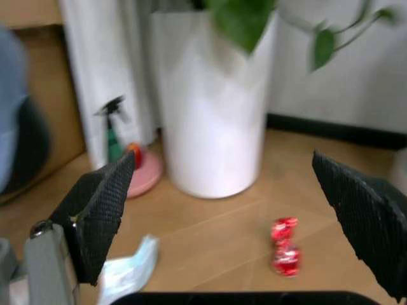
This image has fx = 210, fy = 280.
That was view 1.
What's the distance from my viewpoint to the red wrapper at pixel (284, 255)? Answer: It's roughly 19.1 inches from the lens.
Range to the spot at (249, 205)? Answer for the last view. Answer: The depth is 25.7 inches.
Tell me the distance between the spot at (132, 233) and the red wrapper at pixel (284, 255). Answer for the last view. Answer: Best guess: 16.0 inches.
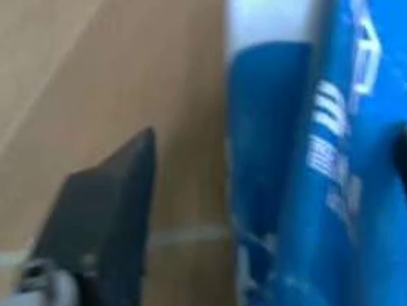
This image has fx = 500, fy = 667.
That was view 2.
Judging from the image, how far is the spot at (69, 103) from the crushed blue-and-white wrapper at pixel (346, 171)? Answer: Just about 4.8 inches.
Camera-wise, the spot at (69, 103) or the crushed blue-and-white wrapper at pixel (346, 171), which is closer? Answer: The crushed blue-and-white wrapper at pixel (346, 171).
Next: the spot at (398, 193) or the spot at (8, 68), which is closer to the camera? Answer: The spot at (398, 193) is nearer.
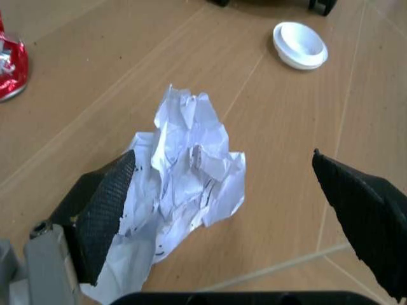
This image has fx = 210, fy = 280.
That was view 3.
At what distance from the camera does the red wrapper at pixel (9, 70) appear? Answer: Its depth is about 9.6 inches.
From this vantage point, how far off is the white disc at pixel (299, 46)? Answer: Maybe 14.2 inches.
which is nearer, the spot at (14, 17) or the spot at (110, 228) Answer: The spot at (110, 228).
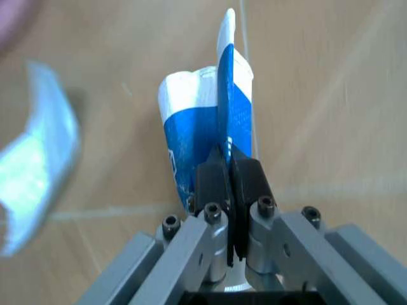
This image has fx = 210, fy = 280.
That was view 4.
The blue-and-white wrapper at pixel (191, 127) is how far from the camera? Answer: Approximately 5.9 inches.
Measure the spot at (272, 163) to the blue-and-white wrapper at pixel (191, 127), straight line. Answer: Just about 4.7 inches.
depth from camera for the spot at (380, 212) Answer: Around 7.5 inches.
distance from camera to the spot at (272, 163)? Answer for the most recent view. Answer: About 9.1 inches.
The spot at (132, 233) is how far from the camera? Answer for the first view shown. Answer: The camera is 23.2 inches from the spot at (132, 233).
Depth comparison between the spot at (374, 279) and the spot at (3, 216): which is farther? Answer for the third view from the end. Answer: The spot at (3, 216) is deeper.
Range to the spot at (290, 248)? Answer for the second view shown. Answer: Somewhere near 4.5 inches.
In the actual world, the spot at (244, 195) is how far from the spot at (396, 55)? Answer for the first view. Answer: Roughly 27.5 inches.
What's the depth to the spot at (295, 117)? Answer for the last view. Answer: It's 9.5 inches away.
